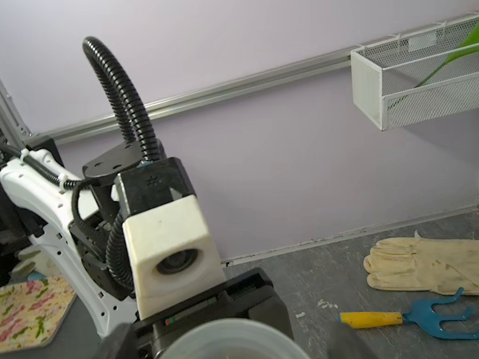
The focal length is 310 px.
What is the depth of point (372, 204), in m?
0.745
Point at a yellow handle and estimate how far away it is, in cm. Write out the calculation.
Location: (362, 319)
Edges: (341, 320), (402, 320)
Apparent span = 402 - 341 = 61 px
True span ≈ 10.0 cm
Depth = focal length · true span / apparent span = 310 · 10.0 / 61 = 50.8 cm
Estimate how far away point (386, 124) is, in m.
0.525
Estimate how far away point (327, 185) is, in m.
0.727
